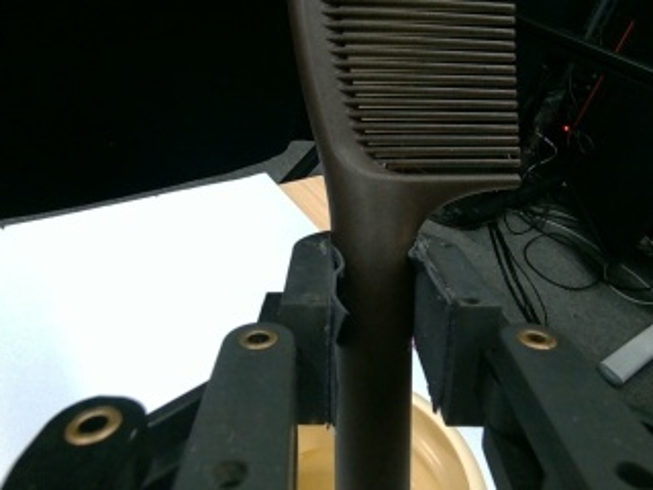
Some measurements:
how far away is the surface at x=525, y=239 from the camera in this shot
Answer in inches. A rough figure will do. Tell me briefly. Looks like 63 in.
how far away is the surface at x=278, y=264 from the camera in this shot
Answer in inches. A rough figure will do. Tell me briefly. Looks like 15 in.
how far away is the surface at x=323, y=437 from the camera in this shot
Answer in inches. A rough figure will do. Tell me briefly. Looks like 9 in.
